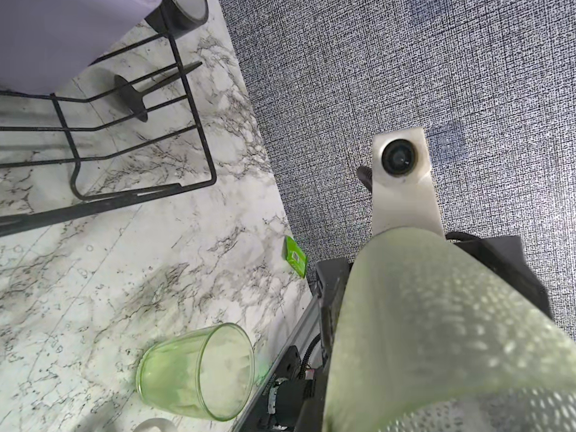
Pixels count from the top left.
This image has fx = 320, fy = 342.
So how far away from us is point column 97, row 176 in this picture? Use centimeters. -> 33.4 cm.
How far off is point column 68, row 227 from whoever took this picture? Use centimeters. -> 30.2 cm.
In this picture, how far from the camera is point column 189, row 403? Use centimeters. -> 28.2 cm.
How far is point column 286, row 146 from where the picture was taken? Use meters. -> 0.700 m.
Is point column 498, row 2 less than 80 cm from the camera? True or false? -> True.
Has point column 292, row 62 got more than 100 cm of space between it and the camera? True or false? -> False.
